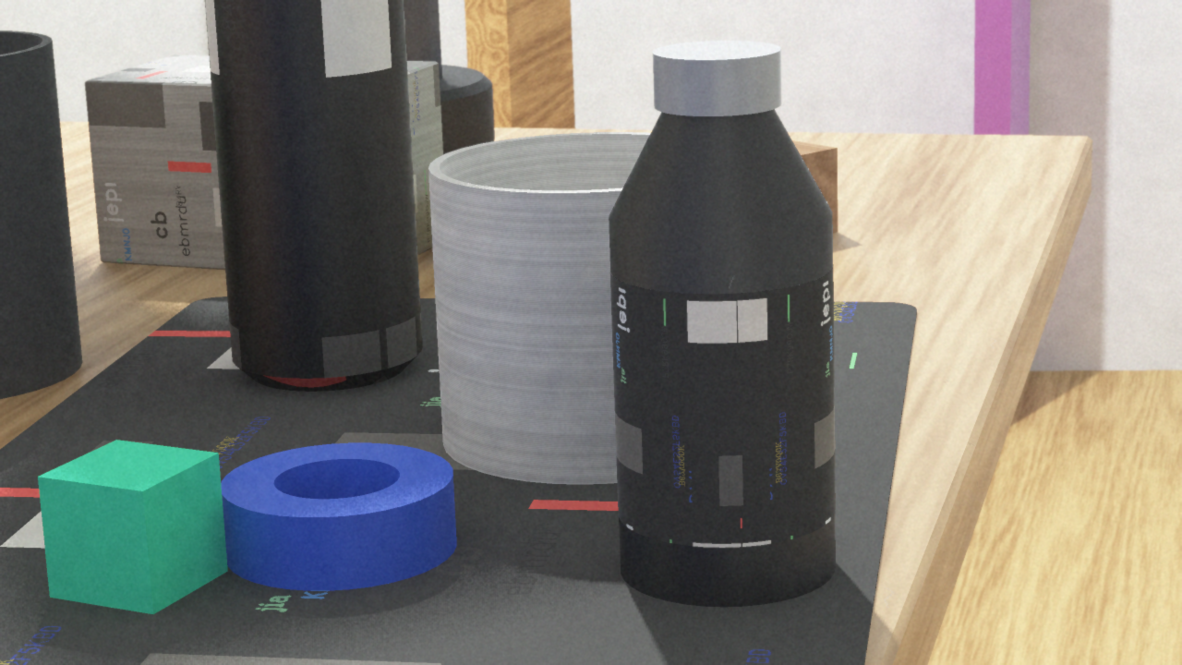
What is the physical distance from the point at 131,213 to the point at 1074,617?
6.044ft

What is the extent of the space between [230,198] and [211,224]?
0.590ft

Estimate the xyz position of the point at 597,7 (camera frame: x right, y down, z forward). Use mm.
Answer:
(10, -468, 3446)

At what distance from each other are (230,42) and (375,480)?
0.17 m

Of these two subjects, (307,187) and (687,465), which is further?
(307,187)

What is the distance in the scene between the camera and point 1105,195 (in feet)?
11.30

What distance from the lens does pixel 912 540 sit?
0.61 m

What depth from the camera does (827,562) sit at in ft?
1.90

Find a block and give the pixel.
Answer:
(133, 525)

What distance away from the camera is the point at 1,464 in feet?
2.27

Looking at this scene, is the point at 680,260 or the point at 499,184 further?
the point at 499,184

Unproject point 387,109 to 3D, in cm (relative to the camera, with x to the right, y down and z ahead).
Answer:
(-6.3, -6.9, 73.8)

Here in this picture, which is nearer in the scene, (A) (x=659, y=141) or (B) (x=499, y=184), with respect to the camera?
(A) (x=659, y=141)

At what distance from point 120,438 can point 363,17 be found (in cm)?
14.6

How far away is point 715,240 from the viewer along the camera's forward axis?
1.780 feet

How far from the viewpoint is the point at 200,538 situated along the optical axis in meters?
0.59

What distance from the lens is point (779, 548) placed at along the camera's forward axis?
1.851 feet

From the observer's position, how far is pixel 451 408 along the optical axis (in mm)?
678
